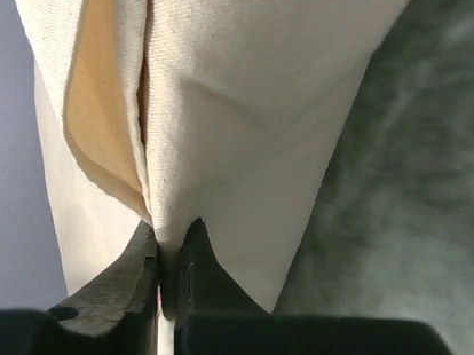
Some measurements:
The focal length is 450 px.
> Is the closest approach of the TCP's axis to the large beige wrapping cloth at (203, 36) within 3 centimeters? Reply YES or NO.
NO
